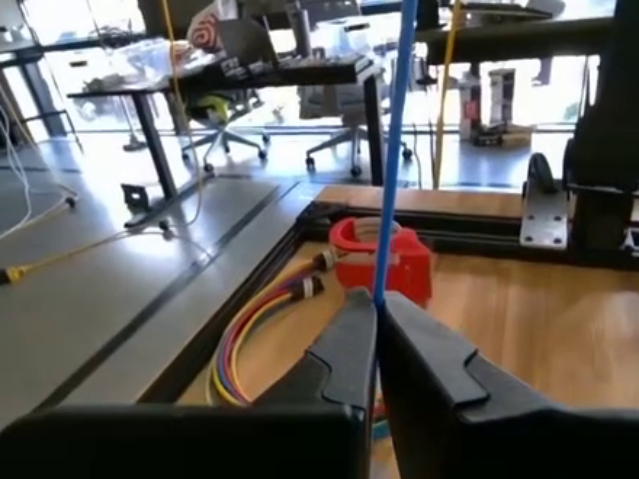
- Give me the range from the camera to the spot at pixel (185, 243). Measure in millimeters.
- approximately 2299 mm
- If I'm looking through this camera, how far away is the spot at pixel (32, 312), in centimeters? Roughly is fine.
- approximately 198 cm
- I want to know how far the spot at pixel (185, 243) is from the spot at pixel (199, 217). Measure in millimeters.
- approximately 249 mm
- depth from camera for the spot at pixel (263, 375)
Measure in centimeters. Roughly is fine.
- approximately 39 cm
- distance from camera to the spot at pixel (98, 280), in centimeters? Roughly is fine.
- approximately 212 cm
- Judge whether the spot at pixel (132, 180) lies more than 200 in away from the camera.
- no
